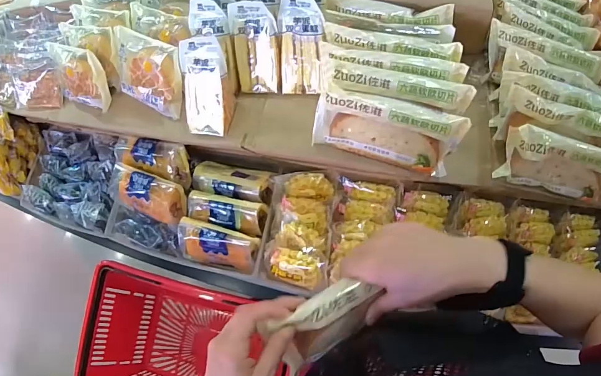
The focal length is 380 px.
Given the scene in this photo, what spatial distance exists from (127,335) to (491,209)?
89.0 cm

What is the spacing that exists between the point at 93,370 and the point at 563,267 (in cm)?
95.7

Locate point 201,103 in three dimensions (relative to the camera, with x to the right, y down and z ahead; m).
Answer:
(-0.144, -0.121, 0.533)

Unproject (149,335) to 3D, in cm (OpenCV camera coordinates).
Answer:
(-42.3, 42.6, 97.2)

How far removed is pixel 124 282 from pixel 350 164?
0.668 metres

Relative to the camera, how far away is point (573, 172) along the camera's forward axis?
1.388ft

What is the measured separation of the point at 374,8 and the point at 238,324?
1.470ft

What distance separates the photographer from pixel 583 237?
52.6 centimetres

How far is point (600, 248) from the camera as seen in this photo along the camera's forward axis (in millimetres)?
517

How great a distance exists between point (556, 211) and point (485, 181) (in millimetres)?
211

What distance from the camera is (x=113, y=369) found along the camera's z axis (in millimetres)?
817

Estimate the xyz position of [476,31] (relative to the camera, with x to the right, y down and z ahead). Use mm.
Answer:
(265, -228, 493)

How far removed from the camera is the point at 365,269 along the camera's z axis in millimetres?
338

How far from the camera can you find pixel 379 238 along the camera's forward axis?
13.36 inches

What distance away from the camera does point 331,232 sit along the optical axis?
591 mm

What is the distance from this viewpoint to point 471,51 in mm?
519

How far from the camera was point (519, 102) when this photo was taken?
16.71 inches

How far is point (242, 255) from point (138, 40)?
1.282 feet
